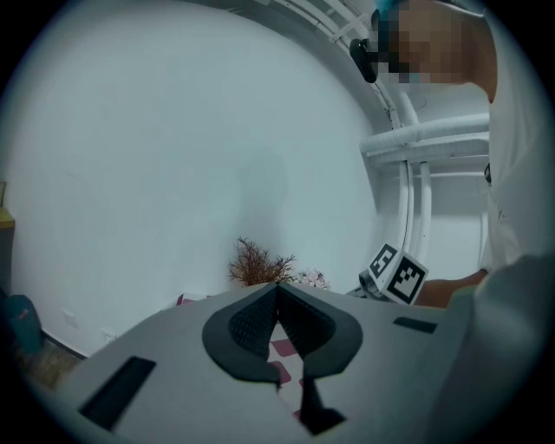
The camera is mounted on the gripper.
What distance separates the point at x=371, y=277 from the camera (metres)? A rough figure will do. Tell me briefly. From the lens, the point at x=371, y=277 is about 0.17 metres away.
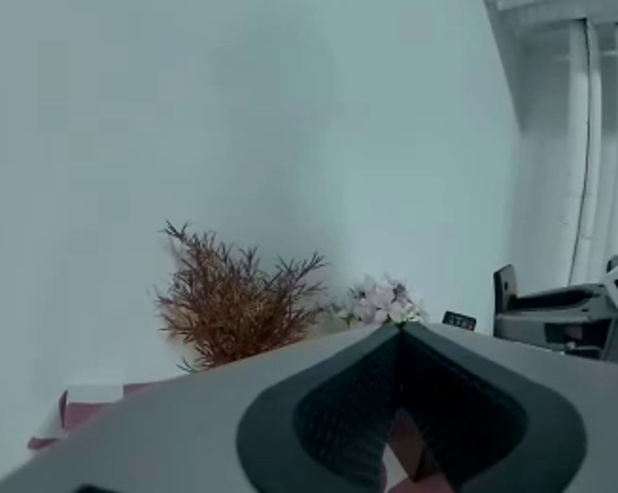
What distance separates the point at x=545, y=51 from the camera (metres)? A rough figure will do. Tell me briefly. From the lens, the point at x=545, y=51 is about 0.86 metres away.
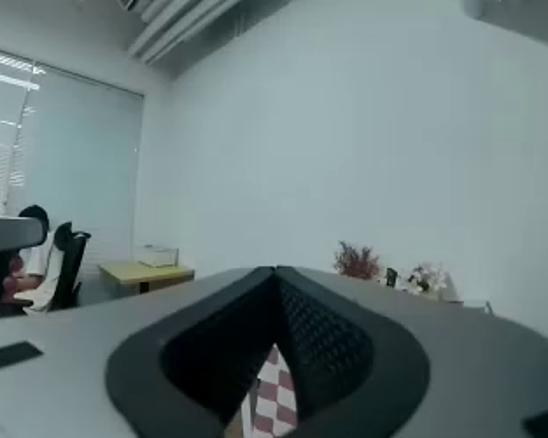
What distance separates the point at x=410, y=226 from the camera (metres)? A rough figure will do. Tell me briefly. From the lens, the point at x=410, y=226 is about 1.11 metres away.
